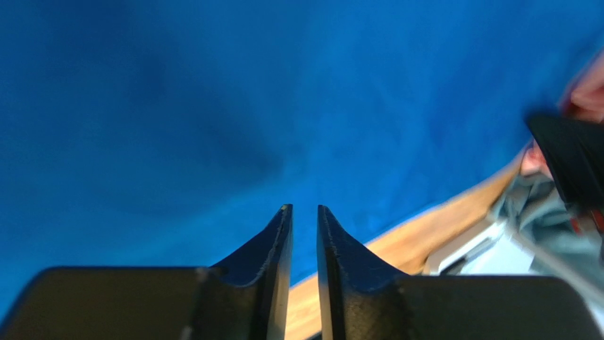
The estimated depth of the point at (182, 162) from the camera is 0.125 meters.
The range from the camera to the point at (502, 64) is 0.220 meters.
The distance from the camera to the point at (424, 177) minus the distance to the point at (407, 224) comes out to -0.052 meters.
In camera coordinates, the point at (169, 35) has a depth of 0.096 meters.
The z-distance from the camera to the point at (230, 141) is 0.132 meters.
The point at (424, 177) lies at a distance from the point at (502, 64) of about 0.102 meters.
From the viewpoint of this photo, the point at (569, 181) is 0.230 meters away.
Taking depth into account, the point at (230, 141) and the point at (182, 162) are 0.021 meters apart.
